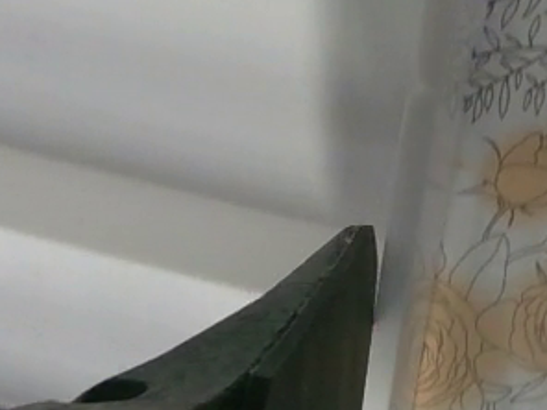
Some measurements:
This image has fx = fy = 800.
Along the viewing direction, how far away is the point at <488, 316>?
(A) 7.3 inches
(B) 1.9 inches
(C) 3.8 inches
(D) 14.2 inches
(A)
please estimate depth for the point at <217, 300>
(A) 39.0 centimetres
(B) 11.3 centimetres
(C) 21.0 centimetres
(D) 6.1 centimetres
(C)
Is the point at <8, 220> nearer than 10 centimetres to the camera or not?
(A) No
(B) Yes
(A)
